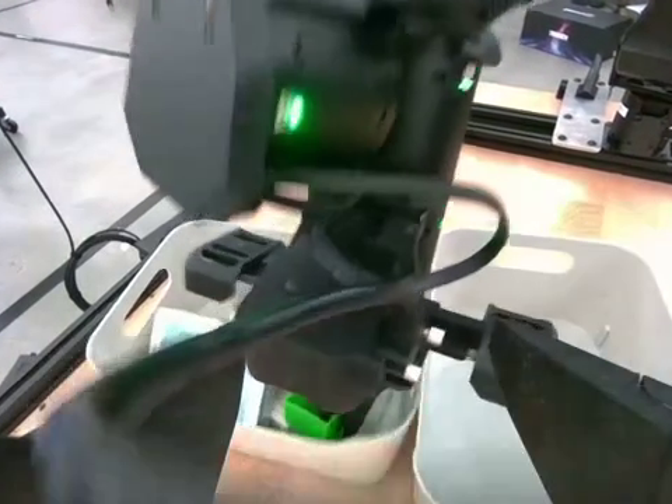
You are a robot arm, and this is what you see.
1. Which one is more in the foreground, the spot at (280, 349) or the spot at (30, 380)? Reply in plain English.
The closer one is the spot at (280, 349).
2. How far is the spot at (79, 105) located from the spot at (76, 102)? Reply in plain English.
roughly 0.056 meters
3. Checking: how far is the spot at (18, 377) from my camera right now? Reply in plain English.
0.328 meters from the camera.
